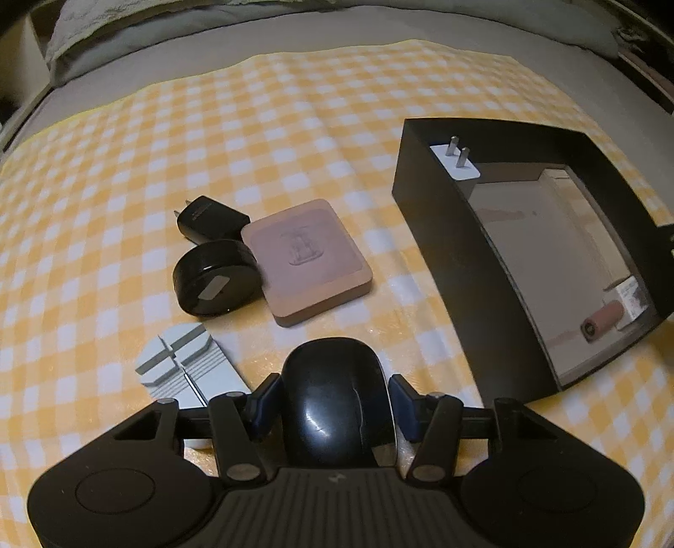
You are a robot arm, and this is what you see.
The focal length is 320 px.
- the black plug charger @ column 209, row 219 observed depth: 19.2 centimetres
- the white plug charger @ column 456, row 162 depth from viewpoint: 17.9 centimetres
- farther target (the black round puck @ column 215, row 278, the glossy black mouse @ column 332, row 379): The black round puck
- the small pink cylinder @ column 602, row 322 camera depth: 16.6 centimetres
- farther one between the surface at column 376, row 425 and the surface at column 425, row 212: The surface at column 425, row 212
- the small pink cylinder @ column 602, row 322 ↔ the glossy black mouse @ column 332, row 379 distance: 19.7 centimetres
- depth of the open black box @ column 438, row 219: 17.0 centimetres
